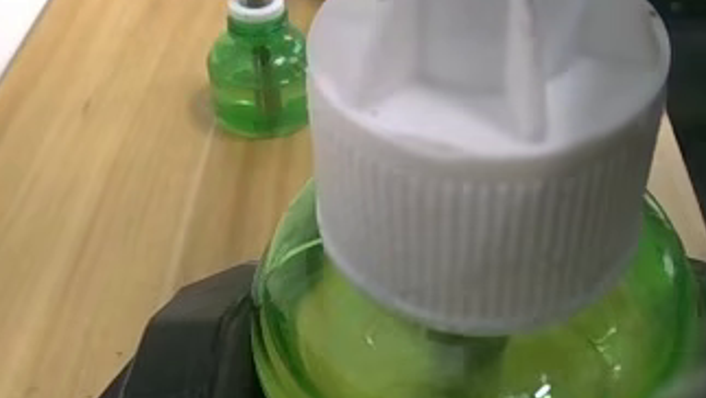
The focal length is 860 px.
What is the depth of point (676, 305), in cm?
7.4
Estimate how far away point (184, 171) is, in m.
0.320
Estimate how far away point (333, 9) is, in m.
0.061
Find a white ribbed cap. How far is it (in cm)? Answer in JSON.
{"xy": [488, 53], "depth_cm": 5.6}
